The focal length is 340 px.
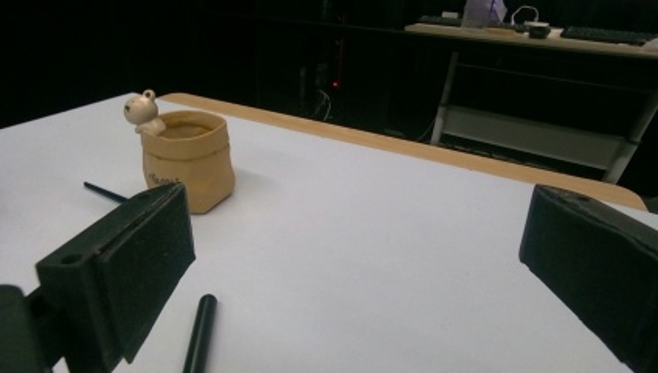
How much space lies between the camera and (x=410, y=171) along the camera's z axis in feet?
1.324

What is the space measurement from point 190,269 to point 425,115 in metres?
1.672

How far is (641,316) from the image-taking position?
61mm

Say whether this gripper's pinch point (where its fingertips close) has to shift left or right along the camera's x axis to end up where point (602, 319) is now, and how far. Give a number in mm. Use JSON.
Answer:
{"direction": "right", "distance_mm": 47}

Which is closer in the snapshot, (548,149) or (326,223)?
(326,223)

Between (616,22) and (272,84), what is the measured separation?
4.788 feet

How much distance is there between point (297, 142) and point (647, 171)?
68.81 inches

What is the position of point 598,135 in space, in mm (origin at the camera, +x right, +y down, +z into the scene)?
(1119, -208, 1387)

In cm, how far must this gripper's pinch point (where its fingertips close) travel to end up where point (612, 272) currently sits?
6.7

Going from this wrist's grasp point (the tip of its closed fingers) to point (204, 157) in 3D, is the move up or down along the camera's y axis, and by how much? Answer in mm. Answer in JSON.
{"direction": "up", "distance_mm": 31}

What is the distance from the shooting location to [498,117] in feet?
5.037

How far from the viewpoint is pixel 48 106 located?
1.066 metres

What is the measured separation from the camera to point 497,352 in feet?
0.678

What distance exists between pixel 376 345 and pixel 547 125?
5.238ft

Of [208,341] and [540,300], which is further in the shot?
[540,300]

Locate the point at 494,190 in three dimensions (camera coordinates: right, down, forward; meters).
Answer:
(0.184, 0.005, 0.373)

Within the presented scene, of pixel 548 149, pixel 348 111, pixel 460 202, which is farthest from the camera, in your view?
pixel 348 111

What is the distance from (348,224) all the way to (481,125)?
58.87 inches

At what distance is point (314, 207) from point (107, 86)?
1254 millimetres

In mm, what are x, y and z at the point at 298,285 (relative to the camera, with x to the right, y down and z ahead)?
(-22, 73, 248)

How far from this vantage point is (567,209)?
0.074m

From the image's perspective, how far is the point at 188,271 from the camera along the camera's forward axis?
0.254m

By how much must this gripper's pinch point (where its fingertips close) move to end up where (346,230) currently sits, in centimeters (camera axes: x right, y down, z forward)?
(0.8, 3.3, 19.2)

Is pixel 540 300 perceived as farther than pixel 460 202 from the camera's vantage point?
No

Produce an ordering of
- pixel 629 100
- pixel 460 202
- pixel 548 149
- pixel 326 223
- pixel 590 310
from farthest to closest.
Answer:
1. pixel 548 149
2. pixel 629 100
3. pixel 460 202
4. pixel 326 223
5. pixel 590 310

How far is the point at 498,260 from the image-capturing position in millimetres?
278

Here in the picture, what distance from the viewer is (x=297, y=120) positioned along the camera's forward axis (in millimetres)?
588
